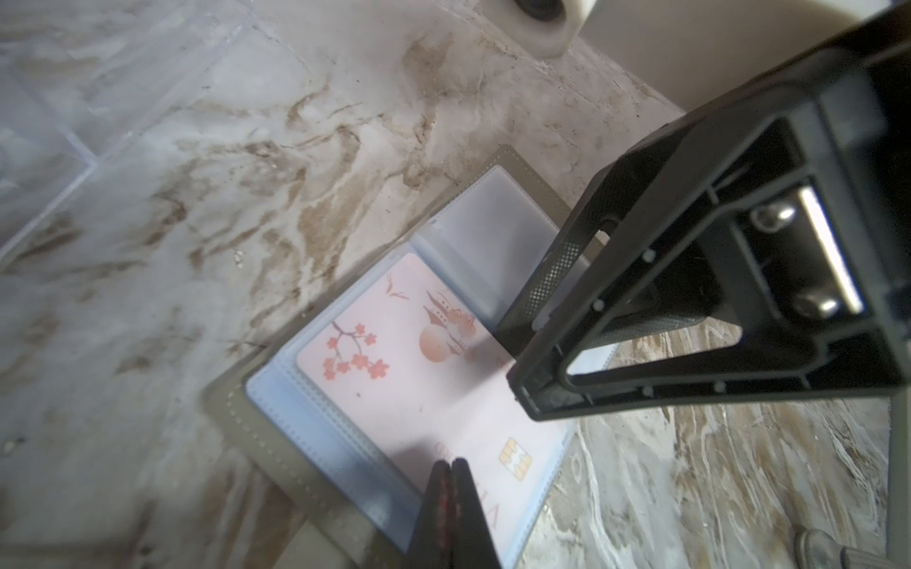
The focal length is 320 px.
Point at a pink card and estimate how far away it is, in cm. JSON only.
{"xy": [406, 364], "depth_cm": 10.6}
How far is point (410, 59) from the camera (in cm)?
17.9
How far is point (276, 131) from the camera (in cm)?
12.9
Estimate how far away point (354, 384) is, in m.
0.099
